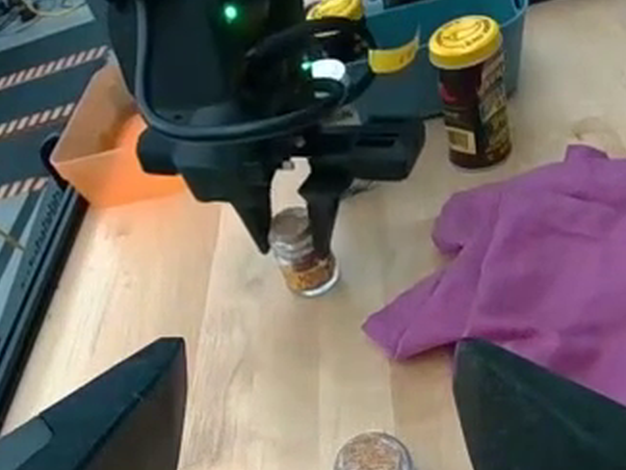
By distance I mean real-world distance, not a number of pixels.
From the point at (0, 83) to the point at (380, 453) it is 361.5 cm.
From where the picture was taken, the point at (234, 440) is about 39.6 cm away.
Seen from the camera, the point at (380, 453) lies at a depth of 30.0 cm.
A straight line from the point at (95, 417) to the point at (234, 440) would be 34.4 cm long.
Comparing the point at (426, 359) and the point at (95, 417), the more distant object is the point at (426, 359).
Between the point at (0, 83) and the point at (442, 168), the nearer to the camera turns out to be the point at (442, 168).
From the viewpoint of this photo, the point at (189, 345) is 46.5 cm away.
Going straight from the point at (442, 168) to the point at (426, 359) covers 18.7 cm.
